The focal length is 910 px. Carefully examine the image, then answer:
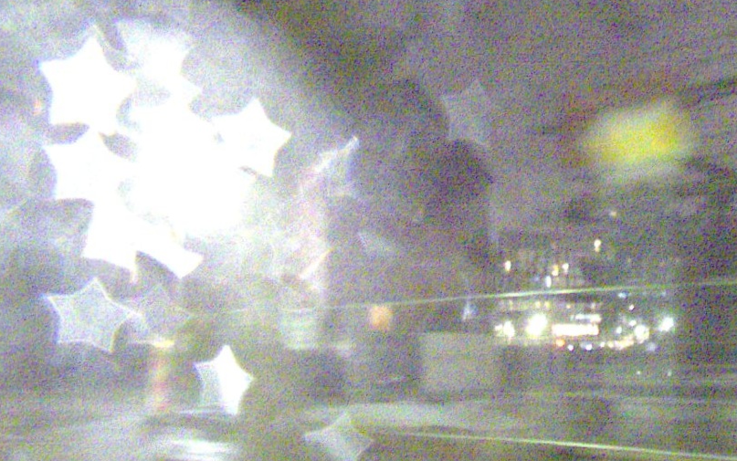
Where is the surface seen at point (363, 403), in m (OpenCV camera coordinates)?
(-0.06, 2.40, 13.13)

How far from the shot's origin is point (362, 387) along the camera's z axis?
1316 cm

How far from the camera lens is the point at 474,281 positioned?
137 feet

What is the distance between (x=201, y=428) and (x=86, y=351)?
88.8 feet

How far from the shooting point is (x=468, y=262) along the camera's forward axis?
41.8 meters

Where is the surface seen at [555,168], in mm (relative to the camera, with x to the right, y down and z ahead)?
(4396, -1444, 21202)

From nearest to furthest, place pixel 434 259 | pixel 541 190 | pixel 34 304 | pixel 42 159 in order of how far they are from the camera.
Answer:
1. pixel 541 190
2. pixel 34 304
3. pixel 42 159
4. pixel 434 259

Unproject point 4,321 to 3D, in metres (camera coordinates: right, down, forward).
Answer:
(-12.76, 3.29, 35.33)

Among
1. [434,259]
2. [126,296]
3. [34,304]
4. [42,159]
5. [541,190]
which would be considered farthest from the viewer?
[126,296]

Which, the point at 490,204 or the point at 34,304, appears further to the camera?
the point at 490,204

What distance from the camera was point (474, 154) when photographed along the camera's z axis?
1674 inches

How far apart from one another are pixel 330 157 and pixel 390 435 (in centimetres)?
2558

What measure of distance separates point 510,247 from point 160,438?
2215 inches

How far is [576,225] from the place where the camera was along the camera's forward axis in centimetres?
2243

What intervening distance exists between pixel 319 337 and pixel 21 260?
1070 cm

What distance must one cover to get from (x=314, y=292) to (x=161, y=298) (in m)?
12.6

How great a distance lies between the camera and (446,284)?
40.7 meters

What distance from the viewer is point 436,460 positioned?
1119 cm

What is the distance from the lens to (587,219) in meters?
22.3

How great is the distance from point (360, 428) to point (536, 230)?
10.0 metres

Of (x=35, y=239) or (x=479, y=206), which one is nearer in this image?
(x=35, y=239)

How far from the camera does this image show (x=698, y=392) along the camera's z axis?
19183 mm
